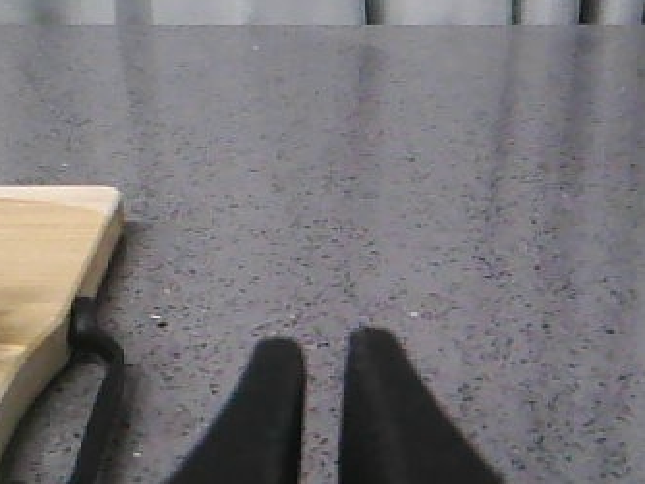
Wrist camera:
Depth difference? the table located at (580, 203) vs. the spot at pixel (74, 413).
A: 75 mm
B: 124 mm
B
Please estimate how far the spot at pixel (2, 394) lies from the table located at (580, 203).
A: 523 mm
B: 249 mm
B
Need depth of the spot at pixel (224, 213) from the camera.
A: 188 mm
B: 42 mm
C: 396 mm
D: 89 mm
C
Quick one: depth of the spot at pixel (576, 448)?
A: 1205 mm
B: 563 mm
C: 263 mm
C
